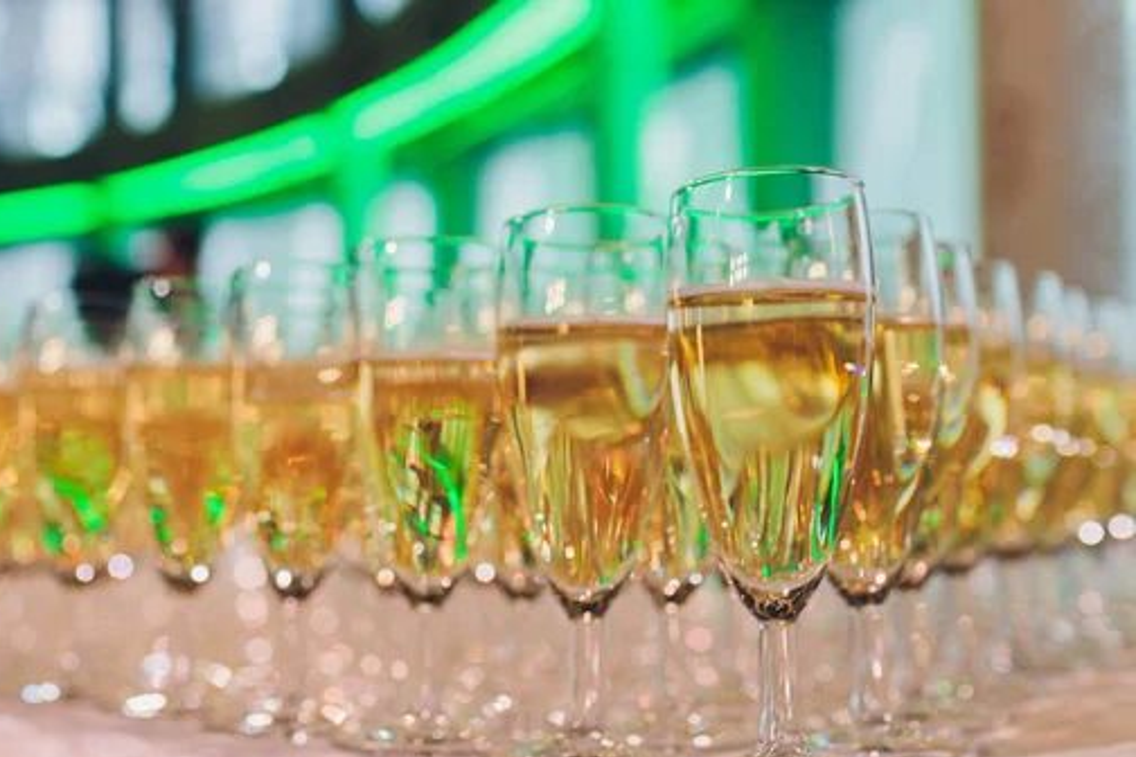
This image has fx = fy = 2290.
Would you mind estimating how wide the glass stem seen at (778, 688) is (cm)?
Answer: 0.9
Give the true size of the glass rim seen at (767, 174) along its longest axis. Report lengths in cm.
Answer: 5.2
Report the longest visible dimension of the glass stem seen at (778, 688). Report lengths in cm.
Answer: 3.5
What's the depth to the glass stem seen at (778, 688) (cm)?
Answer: 62.1
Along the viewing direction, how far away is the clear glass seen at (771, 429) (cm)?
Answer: 61.1
